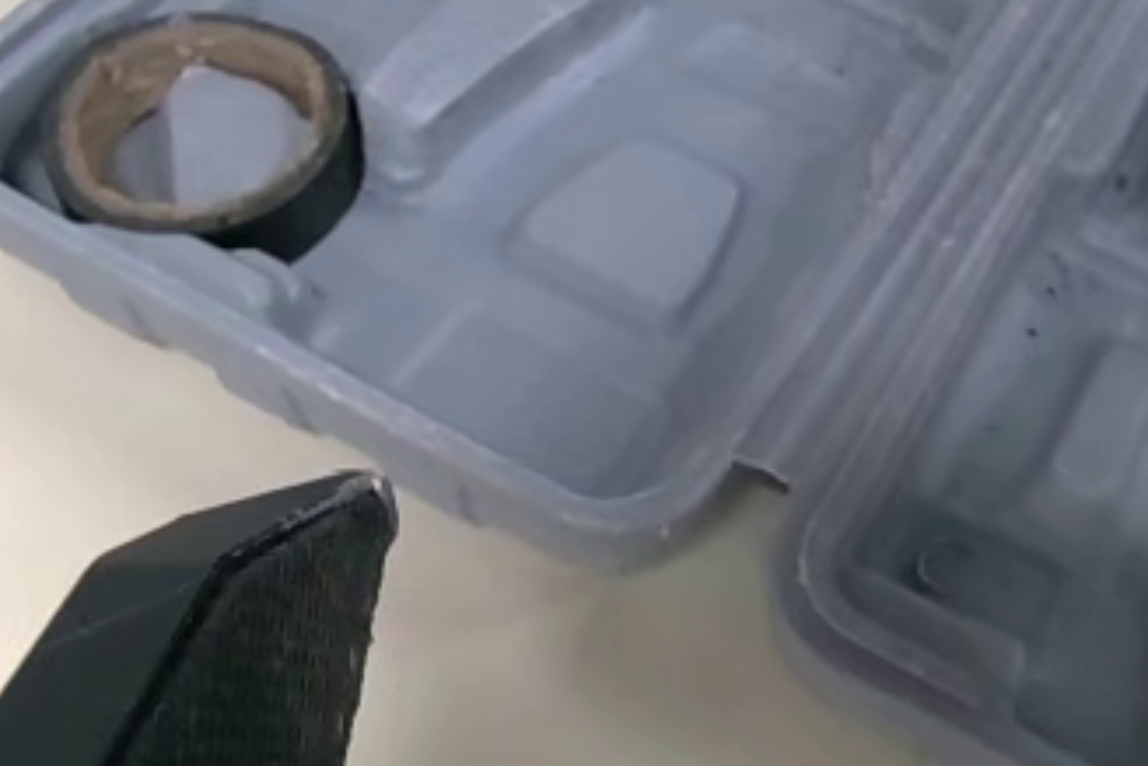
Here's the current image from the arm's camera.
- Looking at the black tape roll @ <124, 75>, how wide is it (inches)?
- Somewhere near 1.8 inches.
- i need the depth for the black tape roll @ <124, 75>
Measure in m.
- About 0.201 metres.
